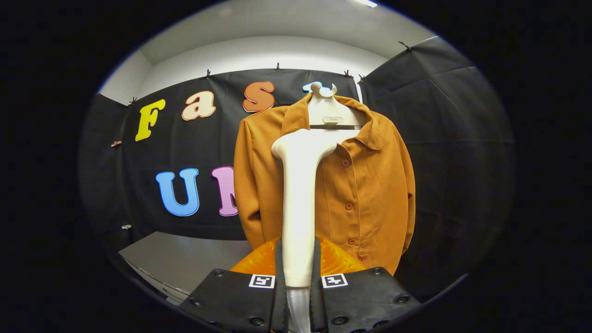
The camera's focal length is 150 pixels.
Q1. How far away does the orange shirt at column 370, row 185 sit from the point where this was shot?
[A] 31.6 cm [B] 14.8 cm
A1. A

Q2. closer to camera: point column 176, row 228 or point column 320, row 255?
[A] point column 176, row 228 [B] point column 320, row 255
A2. B

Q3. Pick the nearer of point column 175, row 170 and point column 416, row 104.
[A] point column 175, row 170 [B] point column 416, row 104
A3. B

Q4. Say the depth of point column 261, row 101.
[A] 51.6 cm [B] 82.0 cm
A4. B

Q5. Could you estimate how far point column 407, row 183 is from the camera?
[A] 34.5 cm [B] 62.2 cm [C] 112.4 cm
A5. A

